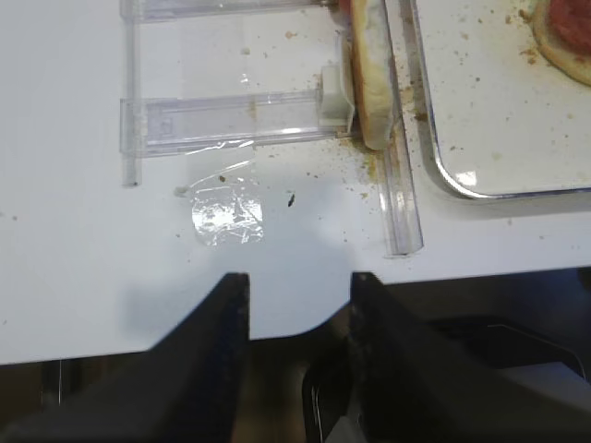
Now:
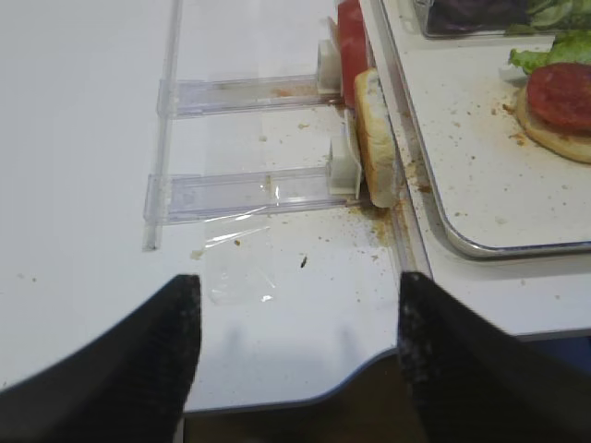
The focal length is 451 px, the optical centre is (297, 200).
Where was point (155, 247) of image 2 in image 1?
[136, 183]
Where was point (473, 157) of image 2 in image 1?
[477, 79]
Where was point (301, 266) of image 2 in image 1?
[289, 205]
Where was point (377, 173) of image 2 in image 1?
[371, 122]
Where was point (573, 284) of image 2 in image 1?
[559, 224]
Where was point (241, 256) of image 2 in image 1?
[227, 193]
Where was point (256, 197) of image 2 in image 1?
[240, 127]
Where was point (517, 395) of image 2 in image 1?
on the gripper
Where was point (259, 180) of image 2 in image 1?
[242, 105]
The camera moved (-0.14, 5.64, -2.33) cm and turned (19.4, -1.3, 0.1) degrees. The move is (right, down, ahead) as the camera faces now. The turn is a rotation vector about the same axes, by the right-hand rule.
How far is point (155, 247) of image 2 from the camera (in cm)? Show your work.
In image 1: (136, 183)
Lens distortion: small
With the camera's turn undone = (136, 183) rotated by (-19.4, 1.3, -0.1) degrees = (141, 340)
Parallax in y = 340 − 247 = 93 px
Pixels from centre = 340 − 200 = 140 px
Depth = (focal length × move down − pixels from centre × move ahead) ÷ parallax = (451 × 5.64 − 140 × (-2.33)) ÷ 93 = (2543.64 − (-326.2)) ÷ 93 = 2869.84 ÷ 93 = 30.9 cm
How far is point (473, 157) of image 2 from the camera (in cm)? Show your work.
In image 1: (477, 79)
Lens distortion: small
With the camera's turn undone = (477, 79) rotated by (-19.4, 1.3, -0.1) degrees = (483, 234)
Parallax in y = 234 − 157 = 77 px
Pixels from centre = 234 − 200 = 34 px
Depth = (focal length × move down − pixels from centre × move ahead) ÷ parallax = (451 × 5.64 − 34 × (-2.33)) ÷ 77 = (2543.64 − (-79.22)) ÷ 77 = 2622.86 ÷ 77 = 34.1 cm
